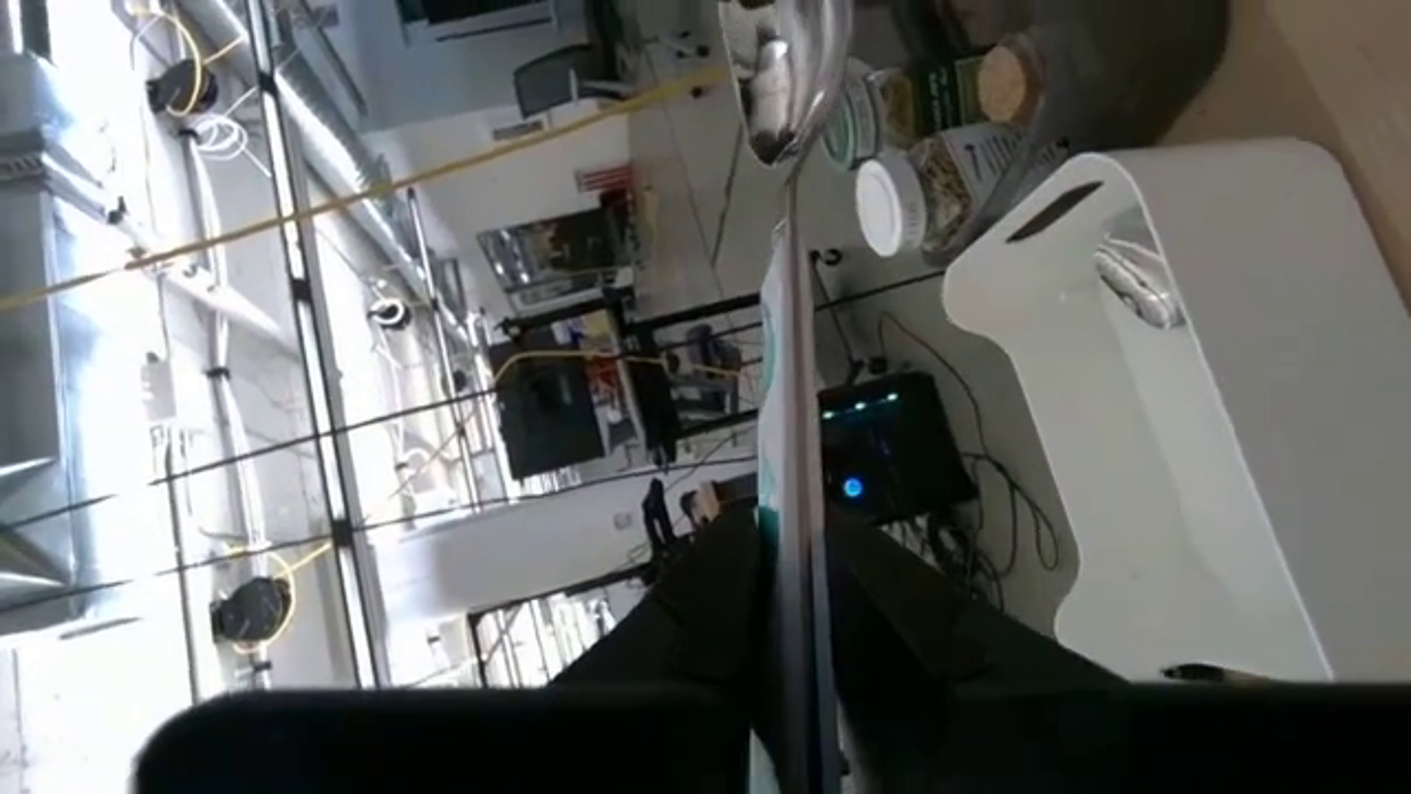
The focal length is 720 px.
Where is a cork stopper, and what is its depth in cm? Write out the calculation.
Position in the image: (1010, 80)
Opposite edges: (977, 81), (1041, 81)
Size in the image = 1041 − 977 = 64 px
True size ≈ 2.7 cm
Depth = focal length × true size ÷ size in the image = 720 × 2.7 ÷ 64 = 30.4 cm
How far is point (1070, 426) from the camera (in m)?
0.342
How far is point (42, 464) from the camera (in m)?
2.426
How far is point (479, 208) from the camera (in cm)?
522.9
